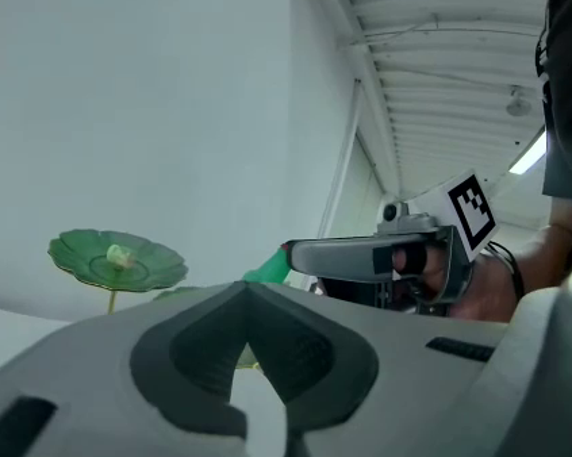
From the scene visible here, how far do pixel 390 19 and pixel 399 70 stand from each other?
56.5 cm

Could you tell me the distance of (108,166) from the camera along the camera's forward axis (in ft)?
1.228

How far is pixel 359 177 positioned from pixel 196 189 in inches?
99.80

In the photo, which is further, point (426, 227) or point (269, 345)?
point (426, 227)

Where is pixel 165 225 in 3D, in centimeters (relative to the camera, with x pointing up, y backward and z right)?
(-0.2, -56.9, -36.9)

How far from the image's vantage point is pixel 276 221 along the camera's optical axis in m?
1.068

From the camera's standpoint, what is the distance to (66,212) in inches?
12.77

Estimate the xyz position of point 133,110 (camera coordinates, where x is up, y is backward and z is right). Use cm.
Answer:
(29.1, -36.8, -38.5)

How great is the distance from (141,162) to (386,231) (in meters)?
0.568

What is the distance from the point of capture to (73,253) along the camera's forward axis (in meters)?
0.167

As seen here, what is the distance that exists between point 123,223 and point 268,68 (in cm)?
81.2

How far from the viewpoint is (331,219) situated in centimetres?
162.8

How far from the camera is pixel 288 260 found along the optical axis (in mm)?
164

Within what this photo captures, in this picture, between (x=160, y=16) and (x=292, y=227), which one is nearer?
(x=160, y=16)

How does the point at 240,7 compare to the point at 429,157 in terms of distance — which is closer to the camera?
the point at 240,7

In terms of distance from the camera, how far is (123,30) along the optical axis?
0.250m

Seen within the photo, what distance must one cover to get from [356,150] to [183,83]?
2.319m

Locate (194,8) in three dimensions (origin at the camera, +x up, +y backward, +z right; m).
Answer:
(0.668, -0.356, -0.253)

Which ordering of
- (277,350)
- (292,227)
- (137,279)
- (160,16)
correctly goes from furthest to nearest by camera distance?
(292,227) > (160,16) > (137,279) > (277,350)

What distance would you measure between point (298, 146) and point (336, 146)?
1.813 feet

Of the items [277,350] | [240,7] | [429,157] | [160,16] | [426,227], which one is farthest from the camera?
[429,157]

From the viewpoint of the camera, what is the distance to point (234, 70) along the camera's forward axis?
56.9cm

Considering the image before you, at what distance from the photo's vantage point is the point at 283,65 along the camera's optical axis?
75.5cm
